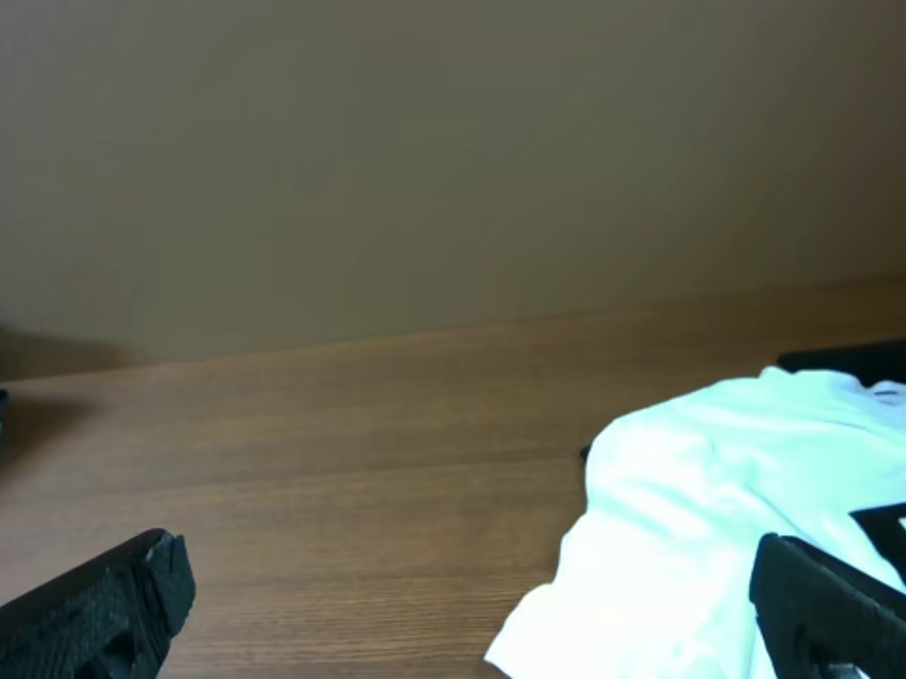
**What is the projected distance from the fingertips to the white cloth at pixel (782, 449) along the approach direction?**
About 23.8 centimeters, forward only.

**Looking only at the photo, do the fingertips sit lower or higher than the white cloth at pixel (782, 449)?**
In the photo, the fingertips appear lower than the white cloth at pixel (782, 449).

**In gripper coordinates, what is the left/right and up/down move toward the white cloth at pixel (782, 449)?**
The gripper should go 18.7 centimeters right and 14.5 centimeters down.

